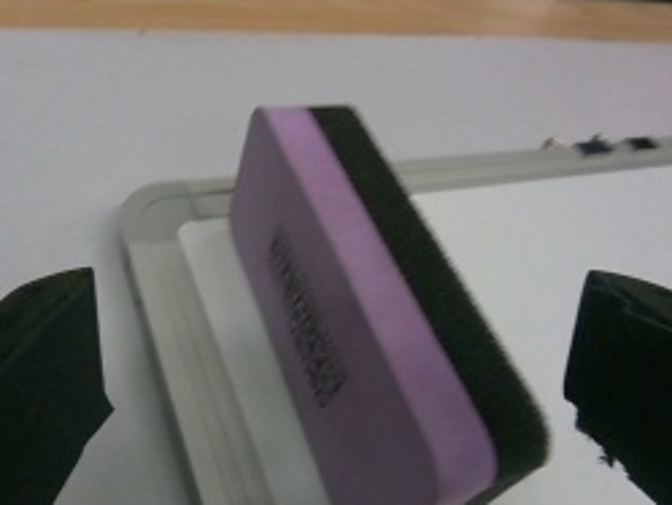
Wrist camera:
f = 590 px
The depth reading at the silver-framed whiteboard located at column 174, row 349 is fifteen centimetres.
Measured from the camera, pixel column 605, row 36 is forty-five centimetres away.
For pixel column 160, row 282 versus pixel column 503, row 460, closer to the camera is pixel column 503, row 460.
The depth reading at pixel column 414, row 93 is thirty centimetres.
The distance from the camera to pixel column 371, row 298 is twelve centimetres.
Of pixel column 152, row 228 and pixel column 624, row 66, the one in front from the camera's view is pixel column 152, row 228.
